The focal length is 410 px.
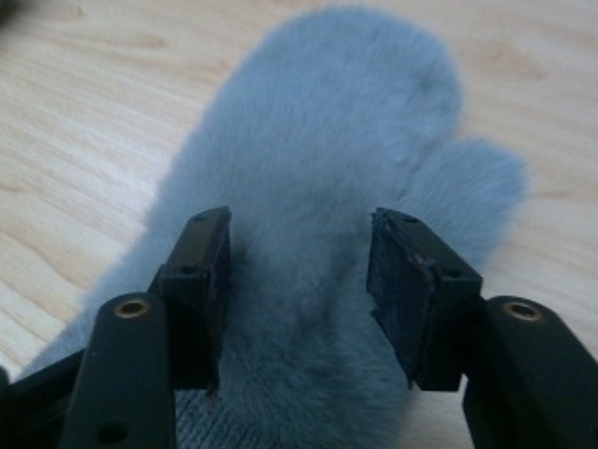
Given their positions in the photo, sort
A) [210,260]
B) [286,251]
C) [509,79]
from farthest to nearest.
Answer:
[509,79] > [286,251] > [210,260]

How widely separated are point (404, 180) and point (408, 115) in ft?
0.11

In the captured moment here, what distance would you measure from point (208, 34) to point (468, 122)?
0.13 m

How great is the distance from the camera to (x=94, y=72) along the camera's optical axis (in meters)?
0.18

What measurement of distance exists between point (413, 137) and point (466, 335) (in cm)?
10.7

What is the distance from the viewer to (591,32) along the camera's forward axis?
0.21 m

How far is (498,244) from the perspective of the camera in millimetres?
147

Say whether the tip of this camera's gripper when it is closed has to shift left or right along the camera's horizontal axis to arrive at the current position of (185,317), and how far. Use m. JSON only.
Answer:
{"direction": "left", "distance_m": 0.018}

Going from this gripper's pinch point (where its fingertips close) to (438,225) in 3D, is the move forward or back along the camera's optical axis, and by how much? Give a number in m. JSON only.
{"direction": "forward", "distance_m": 0.027}

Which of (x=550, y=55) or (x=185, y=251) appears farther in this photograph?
(x=550, y=55)

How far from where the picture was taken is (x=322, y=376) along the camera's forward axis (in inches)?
3.93

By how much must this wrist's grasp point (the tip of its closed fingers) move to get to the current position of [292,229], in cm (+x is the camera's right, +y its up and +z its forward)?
(-0.1, 0.5, 2.0)

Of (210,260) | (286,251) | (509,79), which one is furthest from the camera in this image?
(509,79)

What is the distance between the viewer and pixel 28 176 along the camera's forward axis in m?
0.15

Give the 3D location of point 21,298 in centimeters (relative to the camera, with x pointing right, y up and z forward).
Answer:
(-9.3, -2.5, 12.7)

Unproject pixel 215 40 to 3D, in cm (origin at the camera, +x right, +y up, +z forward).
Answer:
(-4.0, 8.9, 19.3)

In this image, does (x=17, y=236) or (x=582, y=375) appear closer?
(x=582, y=375)

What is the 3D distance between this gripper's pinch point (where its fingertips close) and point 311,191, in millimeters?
36

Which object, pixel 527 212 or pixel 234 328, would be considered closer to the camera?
pixel 234 328

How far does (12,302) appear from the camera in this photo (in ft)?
0.41

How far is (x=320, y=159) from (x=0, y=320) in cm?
12.2

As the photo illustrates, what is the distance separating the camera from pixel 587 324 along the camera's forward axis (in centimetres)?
14.0

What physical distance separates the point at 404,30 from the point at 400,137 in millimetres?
63

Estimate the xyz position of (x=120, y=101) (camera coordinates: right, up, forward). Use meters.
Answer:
(-0.078, 0.054, 0.170)

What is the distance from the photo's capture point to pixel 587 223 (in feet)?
0.52

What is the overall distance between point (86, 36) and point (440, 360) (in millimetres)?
206

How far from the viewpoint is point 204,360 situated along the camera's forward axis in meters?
0.07
